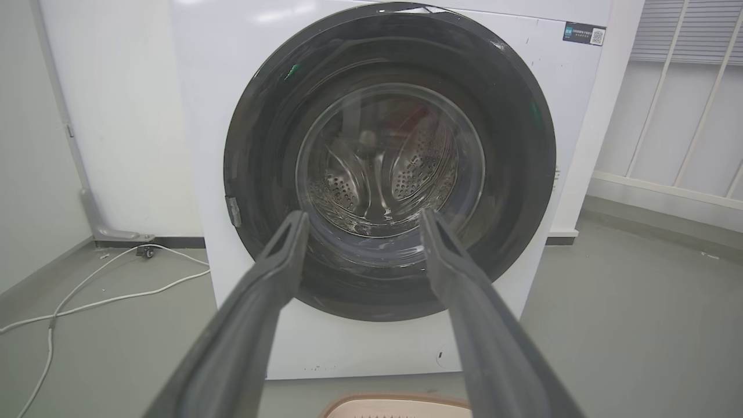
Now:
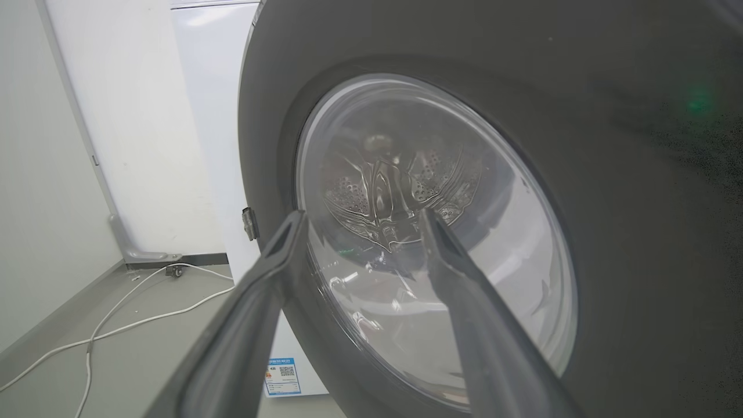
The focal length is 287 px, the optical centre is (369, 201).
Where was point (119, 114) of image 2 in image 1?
[100, 86]
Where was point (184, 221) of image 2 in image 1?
[159, 202]
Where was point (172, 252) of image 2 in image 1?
[144, 232]
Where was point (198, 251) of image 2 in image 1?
[172, 233]
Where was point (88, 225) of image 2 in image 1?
[58, 198]
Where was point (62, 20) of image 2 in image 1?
out of view
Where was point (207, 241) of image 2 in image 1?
[183, 223]
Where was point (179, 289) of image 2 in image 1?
[150, 271]
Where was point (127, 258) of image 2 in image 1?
[97, 235]
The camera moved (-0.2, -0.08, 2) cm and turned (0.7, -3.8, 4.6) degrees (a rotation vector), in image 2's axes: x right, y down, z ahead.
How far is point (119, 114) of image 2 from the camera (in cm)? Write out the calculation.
Same point in image 1: (100, 86)
Lens distortion: too large to triangulate
Depth by eye ≈ 91.8 cm
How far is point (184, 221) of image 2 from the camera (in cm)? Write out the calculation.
Same point in image 1: (159, 202)
Lens distortion: small
Without the rotation = (159, 202) rotated by (-0.7, 3.8, -4.6) degrees = (188, 221)
Shift in x = 188 - 184 = 4 px, too small to triangulate
Depth by eye ≈ 107.5 cm
